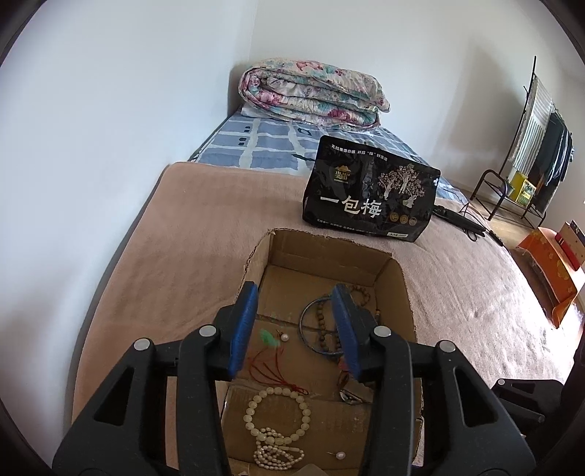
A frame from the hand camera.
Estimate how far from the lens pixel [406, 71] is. 118.2 centimetres
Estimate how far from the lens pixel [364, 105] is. 95.0 centimetres
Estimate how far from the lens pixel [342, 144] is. 32.7 centimetres
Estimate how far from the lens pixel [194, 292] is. 24.9 centimetres
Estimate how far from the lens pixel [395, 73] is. 120.2 centimetres
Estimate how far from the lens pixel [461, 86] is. 118.7 centimetres
